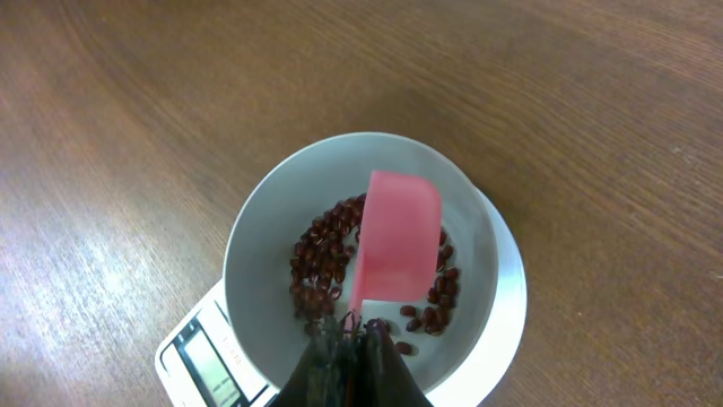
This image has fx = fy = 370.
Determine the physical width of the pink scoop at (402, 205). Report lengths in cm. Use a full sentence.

A gripper closing on the pink scoop at (402, 205) needs an opening of about 2.5 cm.

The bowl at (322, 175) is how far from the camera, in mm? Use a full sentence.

The bowl at (322, 175) has a depth from the camera of 195 mm.

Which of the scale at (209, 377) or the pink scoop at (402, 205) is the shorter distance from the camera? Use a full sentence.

Of the pink scoop at (402, 205) and the scale at (209, 377), the one nearer the lens is the pink scoop.

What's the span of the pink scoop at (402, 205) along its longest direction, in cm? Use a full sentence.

Judging from the image, the pink scoop at (402, 205) is about 3.9 cm long.

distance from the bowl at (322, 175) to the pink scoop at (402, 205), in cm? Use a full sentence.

The vector from the bowl at (322, 175) to the pink scoop at (402, 205) has a length of 9.0 cm.

